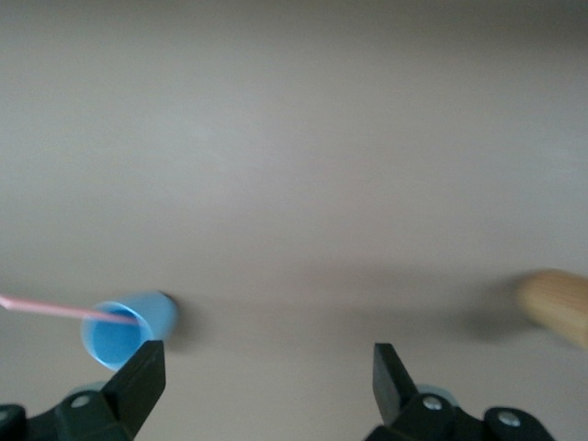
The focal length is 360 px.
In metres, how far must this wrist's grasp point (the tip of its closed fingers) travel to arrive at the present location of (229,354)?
0.393

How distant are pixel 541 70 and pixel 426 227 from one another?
252 millimetres

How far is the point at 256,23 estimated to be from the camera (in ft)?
1.572

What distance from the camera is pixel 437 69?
469 millimetres

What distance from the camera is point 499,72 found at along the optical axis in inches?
18.29

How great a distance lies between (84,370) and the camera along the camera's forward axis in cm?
53.7

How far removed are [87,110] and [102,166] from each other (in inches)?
3.22

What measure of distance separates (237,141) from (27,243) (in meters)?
0.354

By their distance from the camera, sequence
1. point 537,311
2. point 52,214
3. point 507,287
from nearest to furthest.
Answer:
point 537,311
point 507,287
point 52,214

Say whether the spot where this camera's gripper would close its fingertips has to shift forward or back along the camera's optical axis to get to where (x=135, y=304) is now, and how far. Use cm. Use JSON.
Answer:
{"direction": "forward", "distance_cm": 27.8}

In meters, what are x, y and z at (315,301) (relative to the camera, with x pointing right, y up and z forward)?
(0.027, -0.114, 0.507)

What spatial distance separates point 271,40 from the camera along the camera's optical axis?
1.575 feet

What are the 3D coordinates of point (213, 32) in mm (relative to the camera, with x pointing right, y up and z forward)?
(-113, 260, 484)

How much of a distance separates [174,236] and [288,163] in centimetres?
19.5

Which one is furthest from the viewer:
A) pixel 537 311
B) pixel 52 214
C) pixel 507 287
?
pixel 52 214

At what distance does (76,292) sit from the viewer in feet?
1.734

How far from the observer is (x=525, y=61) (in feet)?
1.513

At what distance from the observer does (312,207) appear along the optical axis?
496 millimetres

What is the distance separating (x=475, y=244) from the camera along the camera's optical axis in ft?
1.595

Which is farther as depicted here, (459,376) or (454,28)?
(459,376)

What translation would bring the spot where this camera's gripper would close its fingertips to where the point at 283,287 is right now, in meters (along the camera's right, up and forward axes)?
(-0.008, -0.033, 0.344)

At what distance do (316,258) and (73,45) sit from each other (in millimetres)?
457

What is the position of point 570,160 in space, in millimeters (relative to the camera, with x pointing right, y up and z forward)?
(364, 82, 468)

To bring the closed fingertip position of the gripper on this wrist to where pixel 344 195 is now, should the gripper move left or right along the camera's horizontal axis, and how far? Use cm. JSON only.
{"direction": "right", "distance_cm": 7.8}

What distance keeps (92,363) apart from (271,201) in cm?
36.9

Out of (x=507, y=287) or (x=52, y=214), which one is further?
(x=52, y=214)
